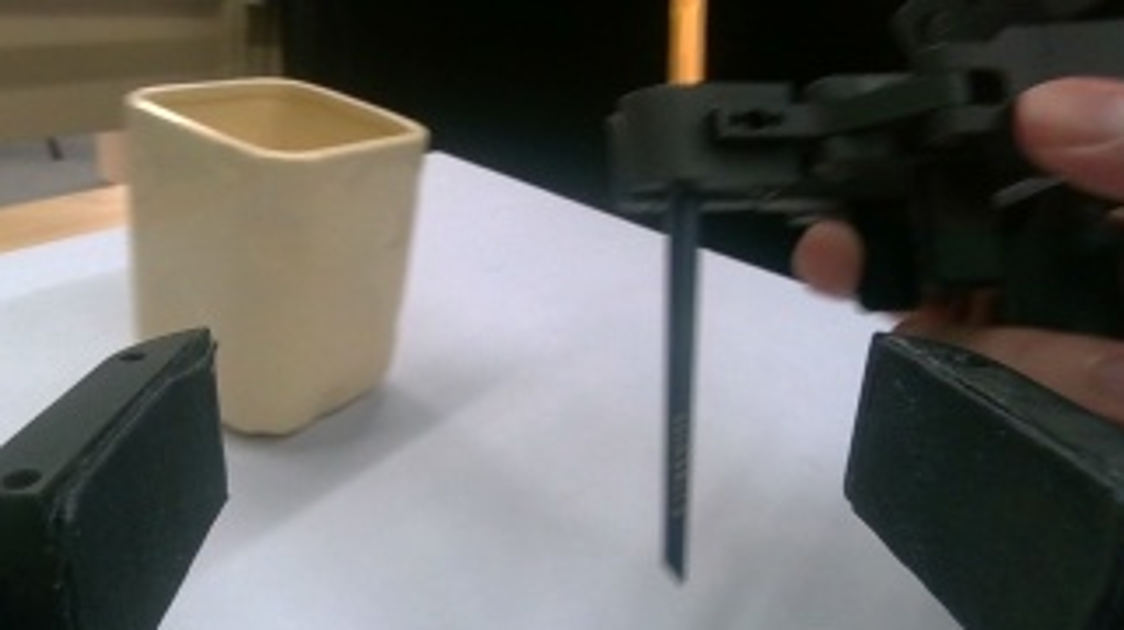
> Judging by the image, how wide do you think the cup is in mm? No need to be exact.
Around 98 mm
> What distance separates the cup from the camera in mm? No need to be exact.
Around 223 mm
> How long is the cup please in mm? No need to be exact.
Around 139 mm
